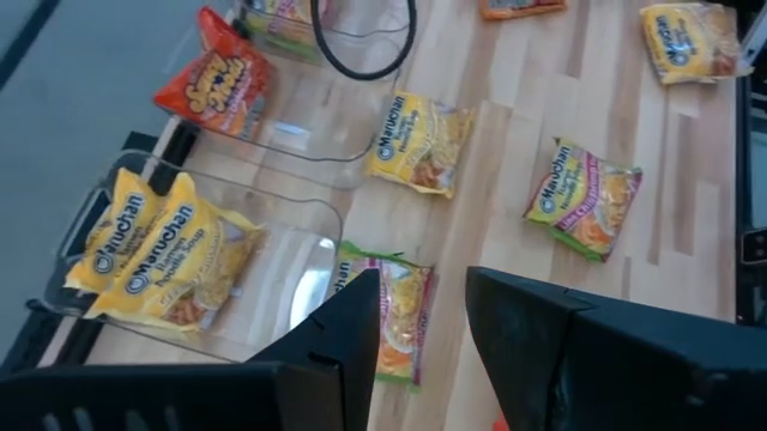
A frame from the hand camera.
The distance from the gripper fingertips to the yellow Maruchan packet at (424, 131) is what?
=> 40.5 cm
